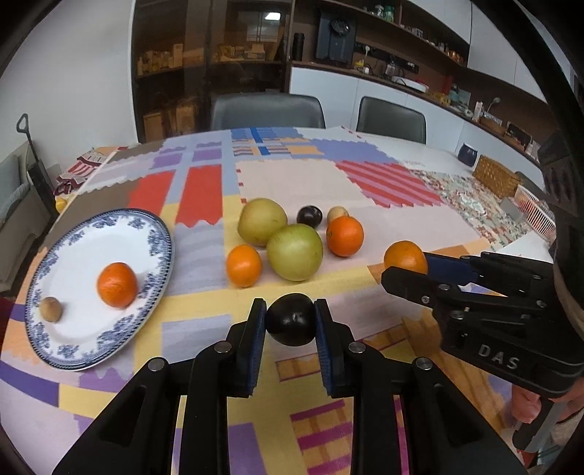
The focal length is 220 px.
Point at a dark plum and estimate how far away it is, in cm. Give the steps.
Position in the image: (291, 320)
Edges: (290, 293), (290, 346)
Apparent span = 346 − 293 = 53 px
Real span ≈ 2.8 cm
Distance from the camera = focal length × real span ÷ apparent span = 220 × 2.8 ÷ 53 = 11.6 cm
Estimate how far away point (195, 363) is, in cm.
6.7
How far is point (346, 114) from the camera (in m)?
1.077
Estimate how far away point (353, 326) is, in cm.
17.3
